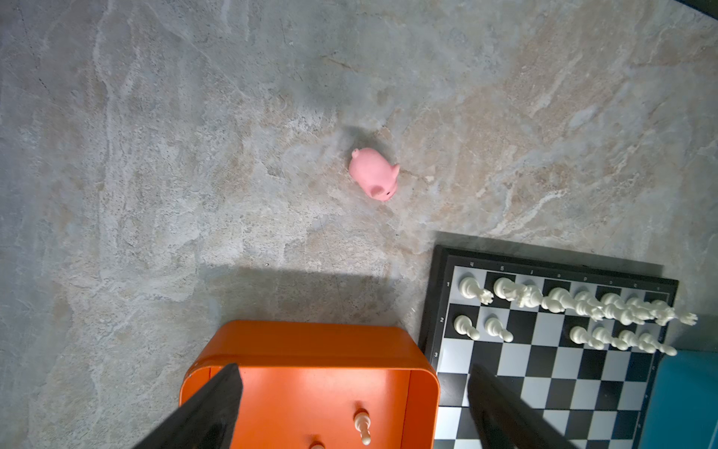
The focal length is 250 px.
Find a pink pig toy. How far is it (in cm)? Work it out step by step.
Pixel: (374, 173)
Edge pixels: (349, 161), (397, 186)
Size in pixels = √((397 − 349)² + (186 − 161)²) = 54 px
True size ≈ 4.4 cm
Depth = focal length × true size ÷ size in pixels = 250 × 4.4 ÷ 54 = 20.4 cm
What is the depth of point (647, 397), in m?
0.284
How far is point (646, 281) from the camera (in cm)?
26.6
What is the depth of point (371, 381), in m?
0.243
